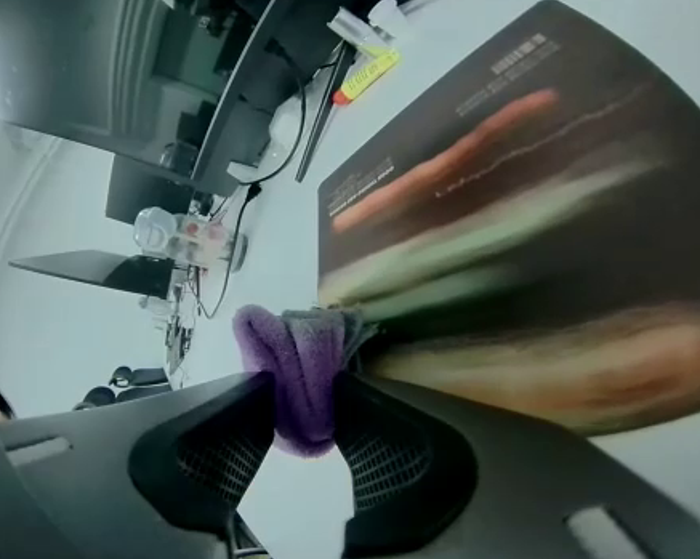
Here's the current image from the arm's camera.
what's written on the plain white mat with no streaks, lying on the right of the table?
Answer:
it's dark with colored streaks, not plain white
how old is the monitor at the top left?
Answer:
can't tell from the photo
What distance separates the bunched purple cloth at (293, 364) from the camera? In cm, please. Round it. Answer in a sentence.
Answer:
The bunched purple cloth at (293, 364) lies at roughly 11 cm from the camera.
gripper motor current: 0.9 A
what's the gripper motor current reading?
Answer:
The gripper motor current reads 0.9 A.
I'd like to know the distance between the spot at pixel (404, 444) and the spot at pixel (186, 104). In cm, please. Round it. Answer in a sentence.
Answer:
The segment joining the spot at pixel (404, 444) and the spot at pixel (186, 104) has a length of 34 cm.
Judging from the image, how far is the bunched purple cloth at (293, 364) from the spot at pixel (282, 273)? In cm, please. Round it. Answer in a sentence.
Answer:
distance from the bunched purple cloth at (293, 364) to the spot at pixel (282, 273) is roughly 17 cm
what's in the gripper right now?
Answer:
a bunched purple cloth
